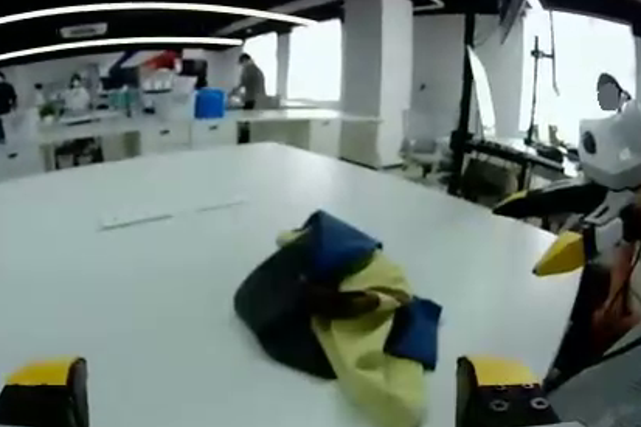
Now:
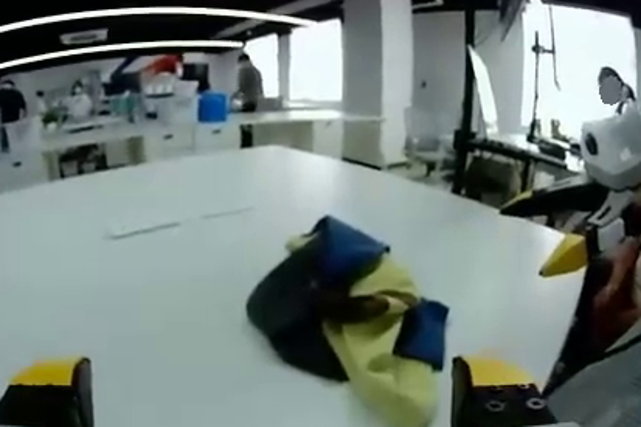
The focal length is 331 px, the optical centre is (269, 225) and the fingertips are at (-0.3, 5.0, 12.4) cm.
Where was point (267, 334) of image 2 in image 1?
[254, 329]
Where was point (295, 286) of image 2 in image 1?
[284, 280]
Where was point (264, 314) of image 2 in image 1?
[252, 308]
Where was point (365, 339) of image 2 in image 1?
[354, 335]
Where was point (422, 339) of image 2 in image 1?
[414, 337]
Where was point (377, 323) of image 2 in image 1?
[367, 320]
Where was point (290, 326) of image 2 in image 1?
[277, 320]
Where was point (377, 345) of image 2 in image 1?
[367, 342]
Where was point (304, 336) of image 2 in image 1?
[293, 331]
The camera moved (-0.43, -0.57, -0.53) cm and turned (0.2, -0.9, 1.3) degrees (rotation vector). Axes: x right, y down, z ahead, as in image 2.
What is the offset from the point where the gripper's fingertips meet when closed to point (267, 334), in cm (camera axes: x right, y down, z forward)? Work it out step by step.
Match in image 1: (254, 329)
Lens distortion: small
With the camera's turn undone = (254, 329) rotated by (-0.2, 0.9, -1.3) degrees = (262, 330)
Parallax in x = 262 - 267 = -5 px, too small to triangulate
Estimated depth ≈ 29.3 cm
Right of the camera ≈ -0.2 cm
Down from the camera ≈ 10.1 cm
From the fingertips = (right, down, depth) - fingertips = (-0.2, 10.1, 29.3) - (-0.3, 5.0, 12.4) = (0.1, 5.1, 16.9) cm
Would the fingertips close on that exact spot? no
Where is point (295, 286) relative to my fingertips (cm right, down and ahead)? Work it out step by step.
Match in image 1: (284, 280)
Lens distortion: small
With the camera's turn undone = (284, 280) rotated by (-0.2, 0.9, -1.3) degrees = (290, 281)
Parallax in x = 290 - 295 = -5 px, too small to triangulate
Estimated depth ≈ 31.6 cm
Right of the camera = (x - centre x) * depth / focal length = (295 - 269) * 31.6 / 331 = 2.5 cm
Down from the camera = (y - centre y) * depth / focal length = (286 - 225) * 31.6 / 331 = 5.8 cm
From the fingertips = (right, down, depth) - fingertips = (2.5, 5.8, 31.6) - (-0.3, 5.0, 12.4) = (2.8, 0.8, 19.2) cm
Would the fingertips close on that exact spot? no
